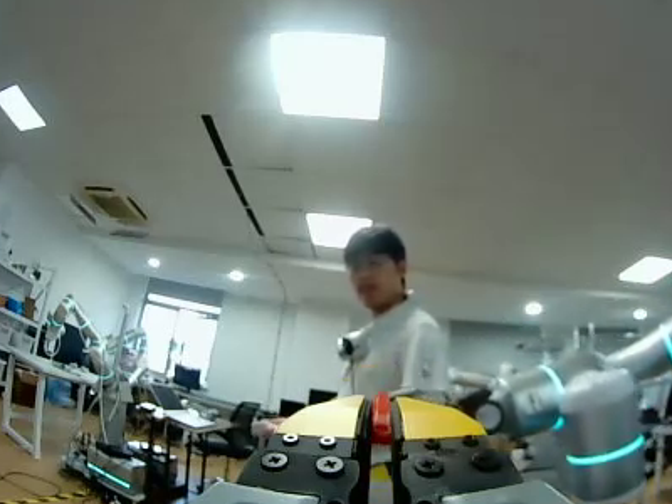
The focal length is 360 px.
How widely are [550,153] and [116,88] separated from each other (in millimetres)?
2949

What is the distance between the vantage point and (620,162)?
180.1cm

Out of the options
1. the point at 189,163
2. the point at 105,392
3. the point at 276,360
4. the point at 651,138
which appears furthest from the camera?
the point at 276,360

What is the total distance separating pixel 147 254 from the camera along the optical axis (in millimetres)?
4508

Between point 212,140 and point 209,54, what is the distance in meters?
0.771

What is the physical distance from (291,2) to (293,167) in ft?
4.299

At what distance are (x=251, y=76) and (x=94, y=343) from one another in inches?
82.60

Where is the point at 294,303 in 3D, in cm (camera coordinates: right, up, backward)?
(-60.4, -74.0, -511.7)

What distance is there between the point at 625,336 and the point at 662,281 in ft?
4.663

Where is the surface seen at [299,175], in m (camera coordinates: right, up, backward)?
(-0.281, 0.575, -2.651)

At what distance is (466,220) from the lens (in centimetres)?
284.1

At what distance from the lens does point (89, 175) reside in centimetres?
297.9

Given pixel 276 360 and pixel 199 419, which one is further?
pixel 276 360

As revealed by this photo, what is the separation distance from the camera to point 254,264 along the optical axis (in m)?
4.239

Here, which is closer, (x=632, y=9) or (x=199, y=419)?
(x=632, y=9)

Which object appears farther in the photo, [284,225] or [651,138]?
[284,225]

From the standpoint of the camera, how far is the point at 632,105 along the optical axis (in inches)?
54.21

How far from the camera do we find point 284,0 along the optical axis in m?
1.356

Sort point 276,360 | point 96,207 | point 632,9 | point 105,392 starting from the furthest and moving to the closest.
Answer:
point 276,360 > point 96,207 > point 105,392 > point 632,9

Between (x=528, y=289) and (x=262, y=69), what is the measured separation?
12.176 ft

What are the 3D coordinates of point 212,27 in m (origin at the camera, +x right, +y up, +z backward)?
(-0.689, 1.151, -1.516)

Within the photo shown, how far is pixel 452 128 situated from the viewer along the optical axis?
6.418ft

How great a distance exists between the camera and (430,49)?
4.899 ft
